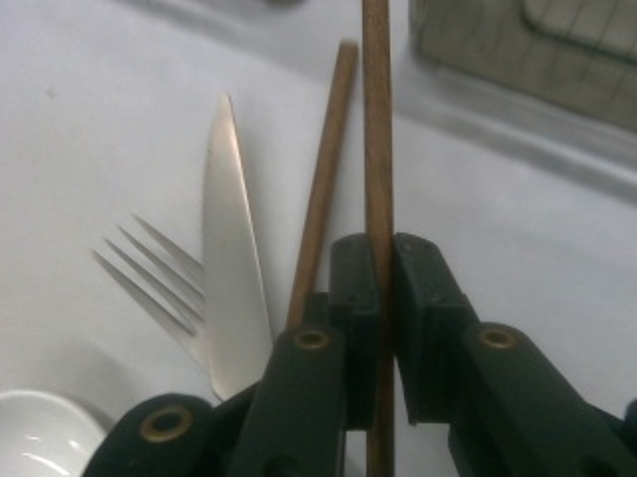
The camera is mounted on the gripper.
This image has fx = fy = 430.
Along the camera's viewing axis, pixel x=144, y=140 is 16.7cm out.
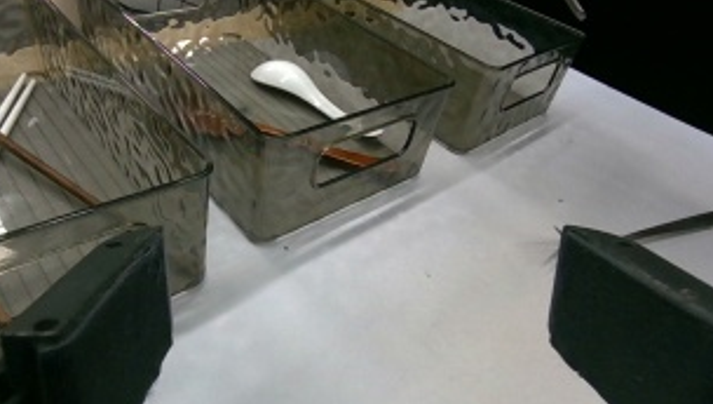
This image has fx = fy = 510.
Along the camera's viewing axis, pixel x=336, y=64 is 41.8cm out.
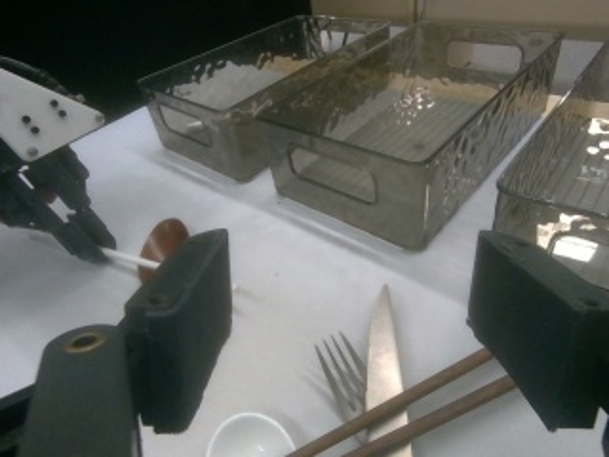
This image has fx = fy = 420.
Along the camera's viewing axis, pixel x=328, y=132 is 40.8cm out.
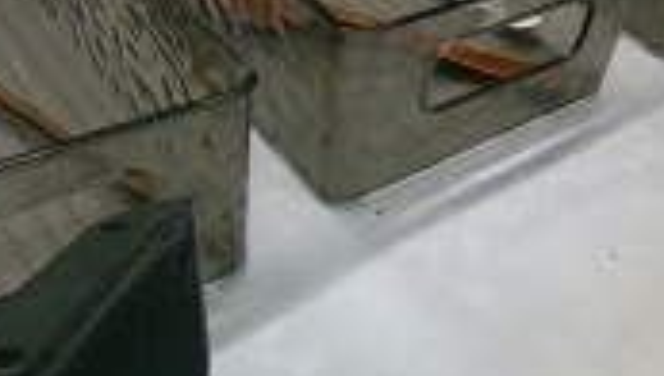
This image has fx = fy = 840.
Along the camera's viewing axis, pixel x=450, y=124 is 30.7cm out.
